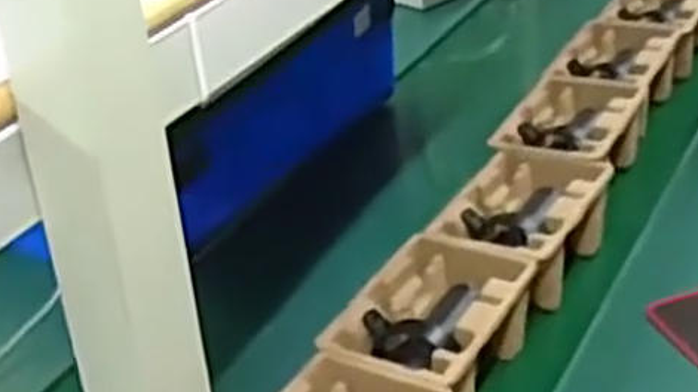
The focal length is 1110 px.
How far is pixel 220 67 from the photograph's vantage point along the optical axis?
53.09 inches

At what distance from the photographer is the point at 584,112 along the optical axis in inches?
57.41

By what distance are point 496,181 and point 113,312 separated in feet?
3.142

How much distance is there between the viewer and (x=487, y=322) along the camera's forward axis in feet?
3.547

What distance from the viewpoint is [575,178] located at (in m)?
1.335

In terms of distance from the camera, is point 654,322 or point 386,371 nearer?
point 386,371

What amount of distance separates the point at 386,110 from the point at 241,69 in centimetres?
36.5

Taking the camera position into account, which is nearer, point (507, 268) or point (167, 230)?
point (167, 230)

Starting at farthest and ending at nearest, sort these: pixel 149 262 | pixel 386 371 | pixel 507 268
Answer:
pixel 507 268 → pixel 386 371 → pixel 149 262

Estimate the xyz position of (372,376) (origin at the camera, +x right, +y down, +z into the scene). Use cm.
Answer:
(2.1, 16.5, 101.8)

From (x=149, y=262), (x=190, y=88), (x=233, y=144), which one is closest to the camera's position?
(x=149, y=262)

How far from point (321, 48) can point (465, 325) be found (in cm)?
56.9

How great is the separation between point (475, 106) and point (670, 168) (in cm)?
70.0

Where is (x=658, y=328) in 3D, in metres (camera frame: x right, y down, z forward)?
(0.335, 0.144, 1.223)

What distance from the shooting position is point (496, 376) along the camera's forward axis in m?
1.182

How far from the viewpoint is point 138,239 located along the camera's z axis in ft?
1.362

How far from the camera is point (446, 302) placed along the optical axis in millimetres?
1181

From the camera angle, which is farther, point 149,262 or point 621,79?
point 621,79

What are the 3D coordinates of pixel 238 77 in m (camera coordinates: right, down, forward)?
(-0.139, -0.148, 1.382)

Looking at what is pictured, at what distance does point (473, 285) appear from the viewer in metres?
1.191

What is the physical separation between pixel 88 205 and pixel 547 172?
99.4 centimetres

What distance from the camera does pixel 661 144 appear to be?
156.3 centimetres

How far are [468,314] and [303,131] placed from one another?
51.0 cm
